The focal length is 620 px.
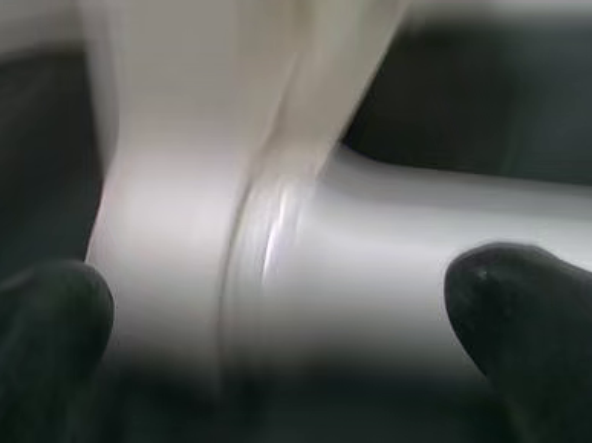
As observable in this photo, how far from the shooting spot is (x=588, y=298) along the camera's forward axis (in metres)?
0.08

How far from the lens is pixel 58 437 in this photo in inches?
3.00

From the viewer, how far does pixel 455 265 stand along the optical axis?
4.08 inches

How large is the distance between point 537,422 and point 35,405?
62 millimetres

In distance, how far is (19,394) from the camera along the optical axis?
6.4 cm

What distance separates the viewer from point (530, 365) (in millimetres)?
84

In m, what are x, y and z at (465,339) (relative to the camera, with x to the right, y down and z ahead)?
(0.026, 0.019, 0.100)

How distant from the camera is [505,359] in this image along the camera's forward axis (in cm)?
8.9

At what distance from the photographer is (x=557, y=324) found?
7.9cm

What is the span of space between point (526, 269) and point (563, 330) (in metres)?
0.01

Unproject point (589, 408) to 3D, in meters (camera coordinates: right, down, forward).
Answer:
(0.032, 0.021, 0.072)

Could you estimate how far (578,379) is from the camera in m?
0.07

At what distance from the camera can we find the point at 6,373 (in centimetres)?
6.3

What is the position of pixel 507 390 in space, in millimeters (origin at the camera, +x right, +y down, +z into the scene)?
(29, 24, 90)
